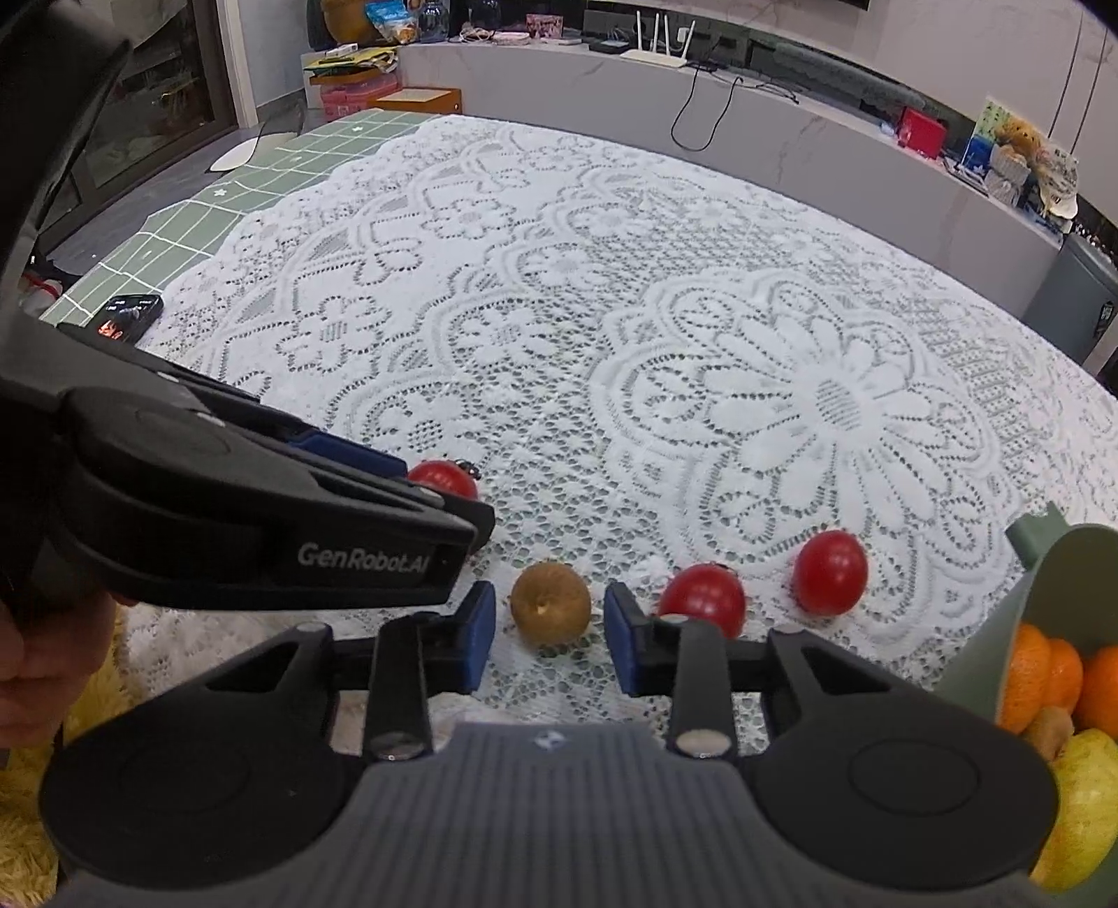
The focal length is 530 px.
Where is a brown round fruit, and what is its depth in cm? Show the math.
Position in the image: (549, 600)
Edges: (548, 562), (552, 645)
Apparent size = √((552 − 548)² + (645 − 562)²) = 83 px
True size ≈ 2.7 cm
Distance = focal length × true size ÷ apparent size = 530 × 2.7 ÷ 83 = 17.2 cm
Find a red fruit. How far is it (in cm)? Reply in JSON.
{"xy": [704, 591], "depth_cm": 16.3}
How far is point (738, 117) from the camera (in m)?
1.233
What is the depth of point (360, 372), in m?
0.248
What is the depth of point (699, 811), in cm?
4.3
